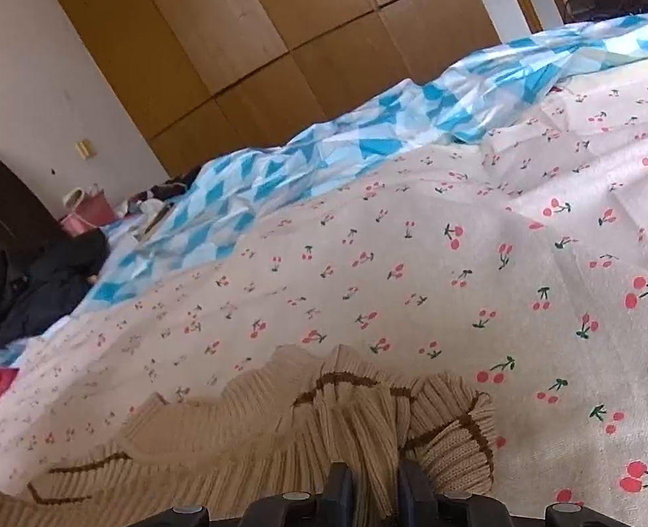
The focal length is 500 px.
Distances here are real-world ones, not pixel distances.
Input: What distance is there between pixel x=1, y=69 and pixel x=341, y=267? Tell me briefly.
Output: 197.1cm
Input: Determine the additional camera distance of pixel x=1, y=69 over pixel x=341, y=267. Answer in a sentence.
Output: I'd say 122.1cm.
Input: is pixel x=139, y=425 more distant from the lens than pixel x=546, y=363
True or false?
Output: true
